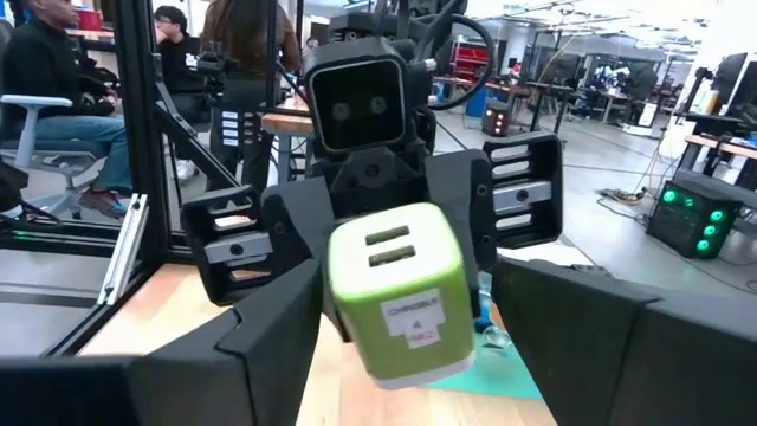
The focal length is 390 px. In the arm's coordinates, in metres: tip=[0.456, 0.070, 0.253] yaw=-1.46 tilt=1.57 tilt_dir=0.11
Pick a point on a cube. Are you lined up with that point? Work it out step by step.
Cube: pixel (396, 301)
Spot straight below the gripper: (413, 275)
Gap right in the image ≈ -0.006 m
Gap up in the image ≈ -0.019 m
Image right, in the arm's axes = (cos(yaw), sin(yaw)) = (cos(-1.46), sin(-1.46)) = (0.111, -0.994)
Image up, in the arm's axes = (-sin(yaw), cos(yaw)) = (0.994, 0.111)
Move = gap right · image right + gap up · image up = -0.006 · (0.111, -0.994) + (-0.019) · (0.994, 0.111) = (-0.020, 0.004) m
Goal = tip + move = (0.456, 0.070) + (-0.020, 0.004) = (0.436, 0.074) m
Distance to move = √((-0.020)² + 0.004²) = 0.02040 m
Lined up (within 0.02 m)? 0.02040 ≥ 0.02, so no
